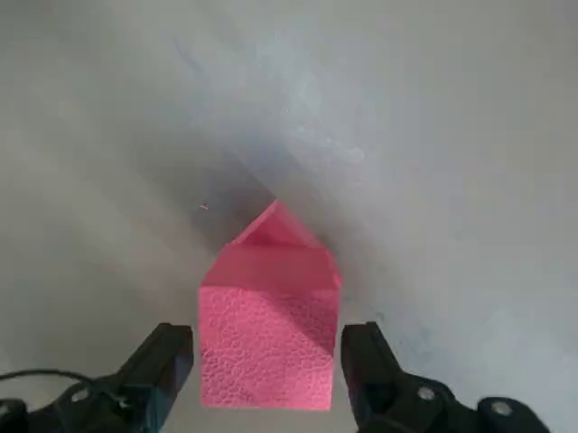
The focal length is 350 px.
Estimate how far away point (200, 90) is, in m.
0.244
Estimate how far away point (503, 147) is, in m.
0.252
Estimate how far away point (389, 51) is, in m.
0.239
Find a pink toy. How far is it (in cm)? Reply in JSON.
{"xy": [269, 290], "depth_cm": 14.5}
